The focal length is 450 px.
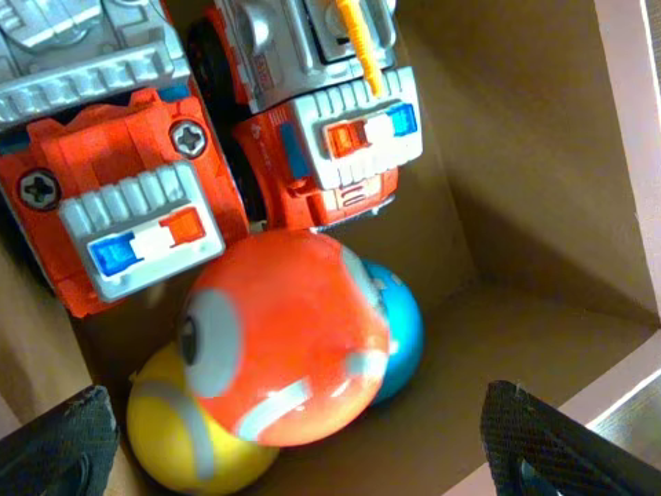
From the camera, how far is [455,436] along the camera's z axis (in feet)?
0.489

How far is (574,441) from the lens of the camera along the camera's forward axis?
0.069 m

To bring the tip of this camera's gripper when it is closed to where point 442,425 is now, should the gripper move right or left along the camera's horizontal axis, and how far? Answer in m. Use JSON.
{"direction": "right", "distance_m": 0.045}

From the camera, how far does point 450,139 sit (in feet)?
0.717

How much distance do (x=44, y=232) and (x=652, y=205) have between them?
0.186 m

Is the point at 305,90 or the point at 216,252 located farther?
the point at 305,90

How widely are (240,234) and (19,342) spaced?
0.212 ft

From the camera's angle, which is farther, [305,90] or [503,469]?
[305,90]

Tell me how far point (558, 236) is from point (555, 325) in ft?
0.121

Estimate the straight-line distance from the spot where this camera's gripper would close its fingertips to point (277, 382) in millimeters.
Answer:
15

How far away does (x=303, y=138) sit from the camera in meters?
0.129

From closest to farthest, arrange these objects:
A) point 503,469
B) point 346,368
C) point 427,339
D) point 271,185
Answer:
1. point 503,469
2. point 346,368
3. point 271,185
4. point 427,339

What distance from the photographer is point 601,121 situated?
153 millimetres

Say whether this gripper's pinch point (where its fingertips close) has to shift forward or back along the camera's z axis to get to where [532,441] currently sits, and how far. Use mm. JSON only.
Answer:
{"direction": "back", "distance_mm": 17}

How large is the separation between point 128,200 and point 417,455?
0.119m

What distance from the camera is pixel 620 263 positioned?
0.559 feet

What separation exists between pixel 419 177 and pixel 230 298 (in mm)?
140

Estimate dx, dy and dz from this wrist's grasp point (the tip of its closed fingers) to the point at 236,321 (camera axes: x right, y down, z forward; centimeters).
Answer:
(-1.7, -1.5, 1.7)

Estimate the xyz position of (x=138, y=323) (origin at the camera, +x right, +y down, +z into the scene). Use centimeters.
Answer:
(-7.9, 3.1, 17.8)

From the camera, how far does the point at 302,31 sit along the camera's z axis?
0.123m

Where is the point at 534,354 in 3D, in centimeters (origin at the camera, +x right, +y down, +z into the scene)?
(7.8, 4.1, 17.5)

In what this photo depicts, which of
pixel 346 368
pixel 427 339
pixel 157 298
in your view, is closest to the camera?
pixel 346 368

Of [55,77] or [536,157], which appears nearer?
[55,77]

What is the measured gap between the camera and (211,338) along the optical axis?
11.3 cm

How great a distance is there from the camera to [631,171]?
0.498 feet

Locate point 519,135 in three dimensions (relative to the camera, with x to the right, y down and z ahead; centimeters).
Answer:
(7.6, -4.5, 18.5)
